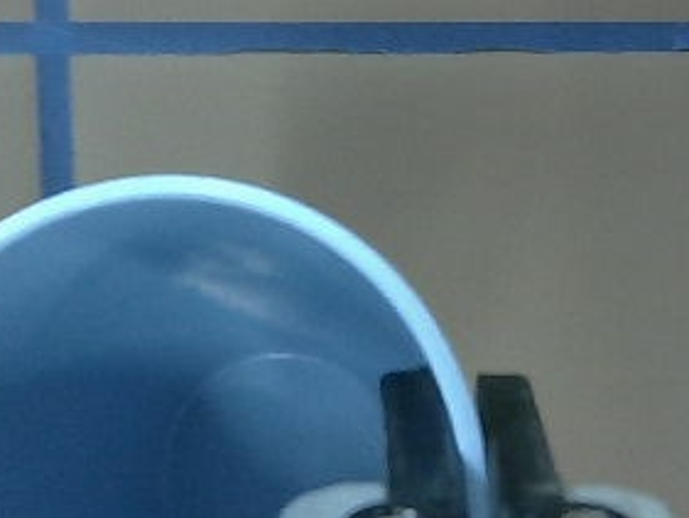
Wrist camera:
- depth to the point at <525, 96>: 14 inches
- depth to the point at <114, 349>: 8 inches
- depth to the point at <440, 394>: 6 inches
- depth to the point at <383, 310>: 6 inches
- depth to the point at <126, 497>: 9 inches
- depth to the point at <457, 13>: 14 inches
